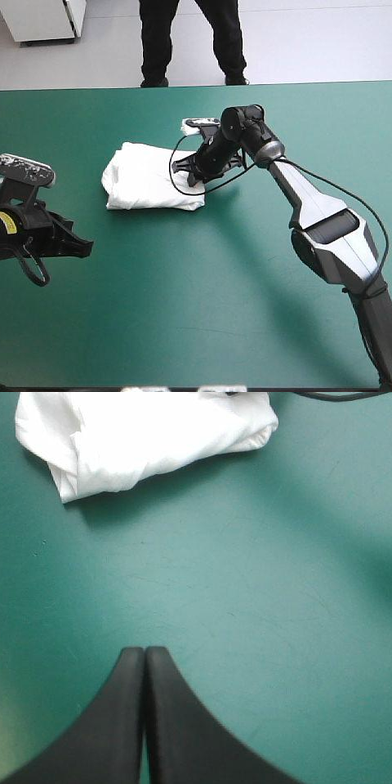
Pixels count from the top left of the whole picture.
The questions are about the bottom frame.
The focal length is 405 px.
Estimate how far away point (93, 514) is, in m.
0.38
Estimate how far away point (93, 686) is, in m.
0.34
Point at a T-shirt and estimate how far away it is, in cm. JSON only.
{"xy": [138, 438], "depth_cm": 35.2}
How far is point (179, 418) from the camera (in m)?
0.36
